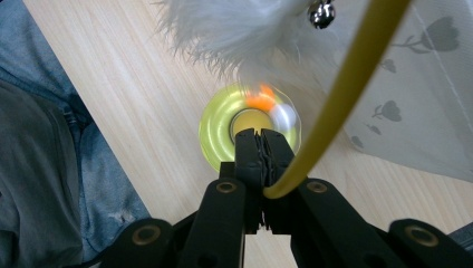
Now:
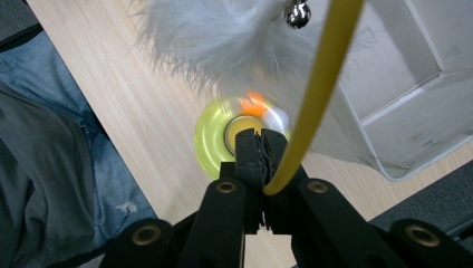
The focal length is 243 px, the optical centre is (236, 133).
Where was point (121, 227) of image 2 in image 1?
[114, 237]
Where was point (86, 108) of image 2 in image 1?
[73, 92]
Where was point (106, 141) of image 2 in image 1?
[97, 132]
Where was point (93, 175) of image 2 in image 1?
[79, 176]
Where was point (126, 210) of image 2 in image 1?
[121, 219]
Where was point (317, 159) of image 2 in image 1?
[365, 162]
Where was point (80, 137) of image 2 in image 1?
[63, 128]
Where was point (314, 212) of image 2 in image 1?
on the gripper
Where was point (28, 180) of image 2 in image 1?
out of view
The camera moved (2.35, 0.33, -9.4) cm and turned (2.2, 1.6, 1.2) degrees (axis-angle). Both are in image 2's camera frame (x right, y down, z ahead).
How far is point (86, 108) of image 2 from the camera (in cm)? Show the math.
Match in image 1: (73, 92)
Lens distortion: small
With the camera's turn undone = (73, 92) rotated by (-2.2, -1.6, -1.2) degrees = (63, 104)
Shift in x = 63 - 86 = -23 px
Pixels from centre = 63 - 236 = -173 px
Depth = (focal length * move right - pixels from centre * move ahead) / shift = (243 * 2.35 - (-173) * (-9.4)) / (-23) = (571.05 - 1626.2) / (-23) = -1055.15 / (-23) = 45.9 cm
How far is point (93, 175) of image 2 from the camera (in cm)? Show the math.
Match in image 1: (79, 176)
Lens distortion: small
With the camera's turn undone = (79, 176) rotated by (-2.2, -1.6, -1.2) degrees = (69, 190)
Shift in x = 69 - 93 = -24 px
Pixels from centre = 69 - 236 = -167 px
Depth = (focal length * move right - pixels from centre * move ahead) / shift = (243 * 2.35 - (-167) * (-9.4)) / (-24) = (571.05 - 1569.8) / (-24) = -998.75 / (-24) = 41.6 cm
